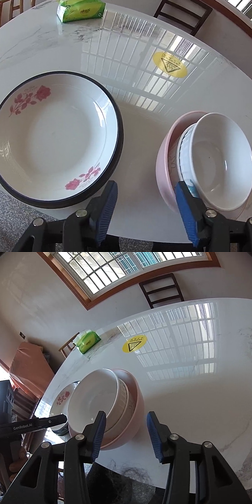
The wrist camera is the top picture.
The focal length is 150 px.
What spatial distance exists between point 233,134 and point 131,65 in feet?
0.79

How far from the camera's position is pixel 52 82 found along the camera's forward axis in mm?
204

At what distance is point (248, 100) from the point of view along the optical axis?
0.42 m

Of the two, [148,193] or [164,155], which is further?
[148,193]

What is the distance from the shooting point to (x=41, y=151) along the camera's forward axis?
173 millimetres

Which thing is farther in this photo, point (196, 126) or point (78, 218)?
point (196, 126)

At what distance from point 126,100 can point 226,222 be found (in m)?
0.23

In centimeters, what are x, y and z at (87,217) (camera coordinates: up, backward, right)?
(-4.8, -6.9, -2.2)

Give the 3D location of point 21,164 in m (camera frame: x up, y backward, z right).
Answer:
(-0.043, -0.154, -0.134)

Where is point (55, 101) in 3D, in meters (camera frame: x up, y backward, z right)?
(0.039, -0.207, -0.105)

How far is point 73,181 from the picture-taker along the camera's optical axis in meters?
0.16

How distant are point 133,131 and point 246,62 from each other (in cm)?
139.7

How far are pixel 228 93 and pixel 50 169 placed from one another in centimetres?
48.3

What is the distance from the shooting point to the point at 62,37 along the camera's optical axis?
1.020 feet

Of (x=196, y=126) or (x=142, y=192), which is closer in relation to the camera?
(x=196, y=126)

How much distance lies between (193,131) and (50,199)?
16.0cm

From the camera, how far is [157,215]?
182 millimetres

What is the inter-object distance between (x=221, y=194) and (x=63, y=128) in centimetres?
22.2

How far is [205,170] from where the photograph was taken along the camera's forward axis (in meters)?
0.17

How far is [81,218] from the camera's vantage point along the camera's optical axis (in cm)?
6.8

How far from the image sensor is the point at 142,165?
213 mm

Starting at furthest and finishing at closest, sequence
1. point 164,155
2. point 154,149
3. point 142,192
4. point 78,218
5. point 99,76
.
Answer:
point 99,76 > point 154,149 > point 142,192 > point 164,155 > point 78,218

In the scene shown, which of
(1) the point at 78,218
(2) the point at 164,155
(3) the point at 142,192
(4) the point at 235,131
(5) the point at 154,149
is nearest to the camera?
(1) the point at 78,218
